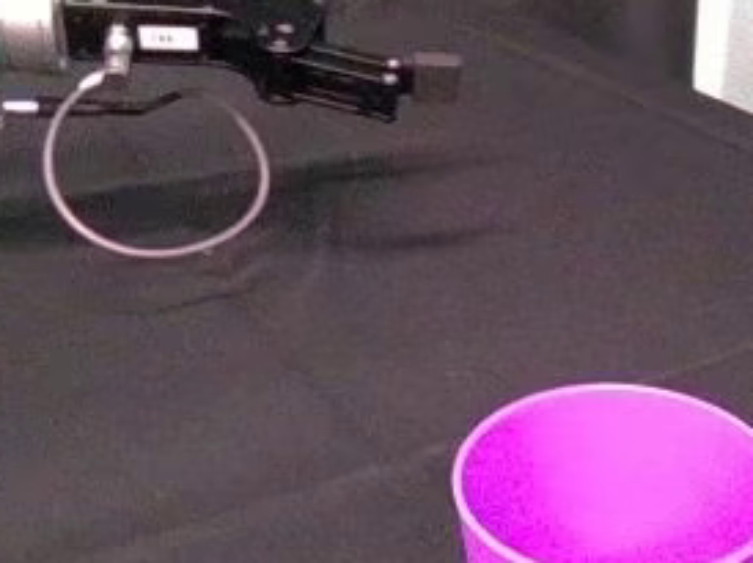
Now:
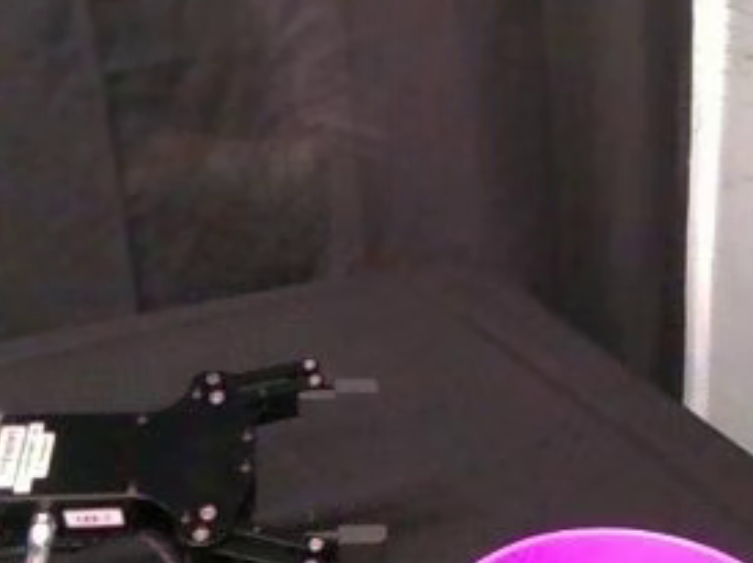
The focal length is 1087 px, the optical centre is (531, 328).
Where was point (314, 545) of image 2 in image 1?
[392, 63]
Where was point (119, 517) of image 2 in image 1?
[194, 39]
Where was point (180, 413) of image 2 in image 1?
out of view
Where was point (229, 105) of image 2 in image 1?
out of view
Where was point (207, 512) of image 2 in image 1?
[284, 28]
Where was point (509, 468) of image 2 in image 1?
[548, 132]
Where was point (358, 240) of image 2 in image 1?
out of view
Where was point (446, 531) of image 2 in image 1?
[491, 169]
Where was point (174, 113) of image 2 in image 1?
out of view
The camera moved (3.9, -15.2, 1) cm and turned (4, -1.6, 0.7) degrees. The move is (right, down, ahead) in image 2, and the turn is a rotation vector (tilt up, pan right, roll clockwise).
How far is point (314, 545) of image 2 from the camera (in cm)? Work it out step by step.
Match in image 1: (392, 63)
Lens distortion: small
Without the rotation = (392, 63) rotated by (-4, 1.6, -0.7) degrees = (422, 144)
Shift in y = 144 - 545 = -401 px
Pixels from centre = 144 - 328 = -184 px
Depth = (focal length × move down - pixels from centre × move ahead) / shift = (1087 × (-15.2) - (-184) × 1) / (-401) = (-16522.4 - (-184)) / (-401) = -16338.4 / (-401) = 40.7 cm
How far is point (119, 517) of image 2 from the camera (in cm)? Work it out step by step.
Match in image 1: (194, 39)
Lens distortion: small
Without the rotation = (194, 39) rotated by (-4, 1.6, -0.7) degrees = (229, 125)
Shift in y = 125 - 517 = -392 px
Pixels from centre = 125 - 328 = -203 px
Depth = (focal length × move down - pixels from centre × move ahead) / shift = (1087 × (-15.2) - (-203) × 1) / (-392) = (-16522.4 - (-203)) / (-392) = -16319.4 / (-392) = 41.6 cm
